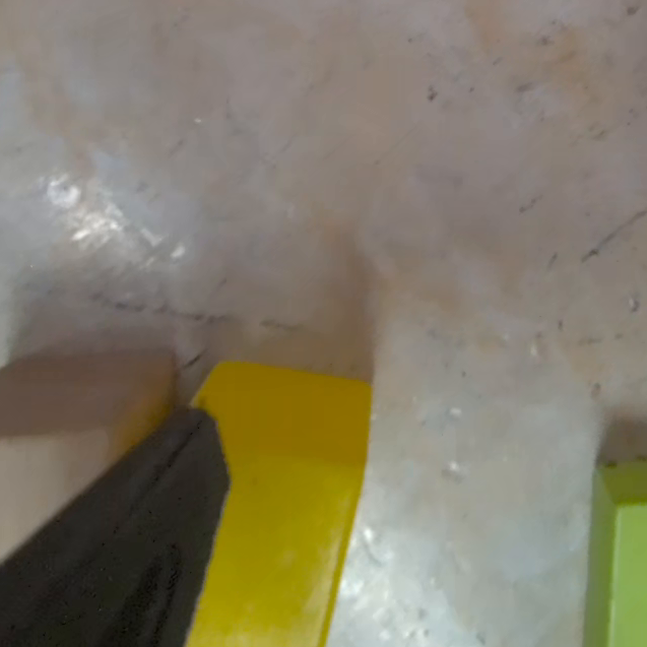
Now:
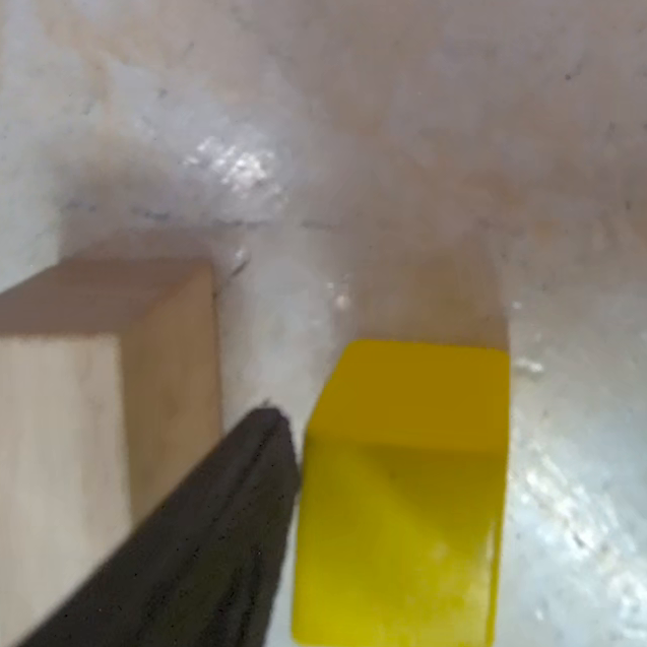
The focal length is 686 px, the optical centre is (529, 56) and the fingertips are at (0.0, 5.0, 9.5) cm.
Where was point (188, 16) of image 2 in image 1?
[181, 117]
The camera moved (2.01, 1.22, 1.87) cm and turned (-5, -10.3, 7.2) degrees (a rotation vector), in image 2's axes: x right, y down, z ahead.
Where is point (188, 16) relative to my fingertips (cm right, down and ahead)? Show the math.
Match in image 1: (181, 117)
Lens distortion: small
With the camera's turn undone = (181, 117) rotated by (5, 10.3, -7.2) degrees = (332, 87)
Disparity in x = 332 - 188 = 144 px
Pixels from centre = 332 - 529 = -197 px
Depth = (focal length · move right - pixels from centre · move ahead) / disparity = (686 · 2.01 - (-197) · 1.87) / 144 = (1378.86 - (-368.39)) / 144 = 1747.25 / 144 = 12.1 cm
Right of the camera = (x - centre x) · depth / focal length = (188 - 529) · 12.1 / 686 = -6.0 cm
Down from the camera = (y - centre y) · depth / focal length = (16 - 56) · 12.1 / 686 = -0.7 cm
Offset = (right, down, depth) - fingertips = (-6.0, -0.7, 12.1) - (0.0, 5.0, 9.5) = (-6.0, -5.7, 2.6) cm
Between the fingers? no
